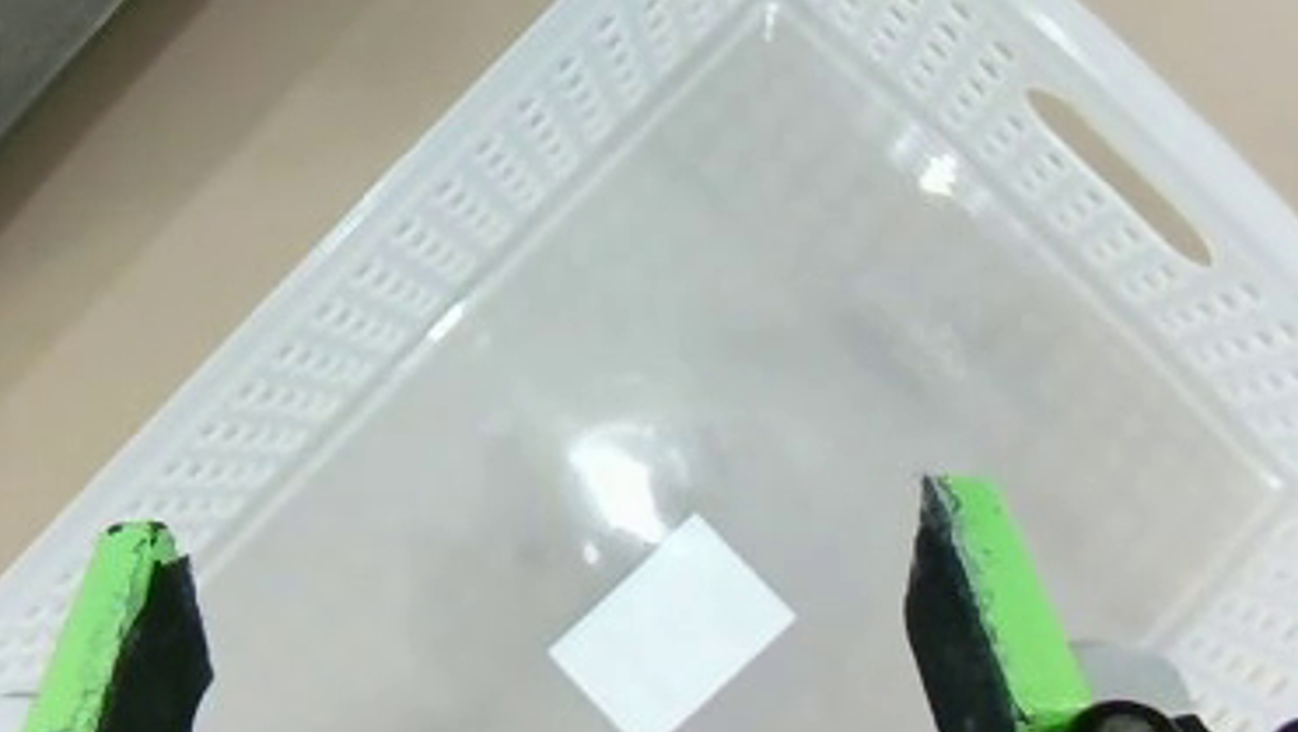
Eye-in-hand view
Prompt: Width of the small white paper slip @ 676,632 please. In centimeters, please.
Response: The small white paper slip @ 676,632 has a width of 5cm.

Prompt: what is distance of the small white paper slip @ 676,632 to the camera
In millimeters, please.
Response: In this image, the depth of the small white paper slip @ 676,632 is roughly 300mm.

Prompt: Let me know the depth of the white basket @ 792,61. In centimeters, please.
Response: The white basket @ 792,61 sits 31cm from the camera.

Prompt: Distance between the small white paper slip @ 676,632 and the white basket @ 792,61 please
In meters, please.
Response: The distance separating the small white paper slip @ 676,632 and the white basket @ 792,61 is roughly 0.15m.

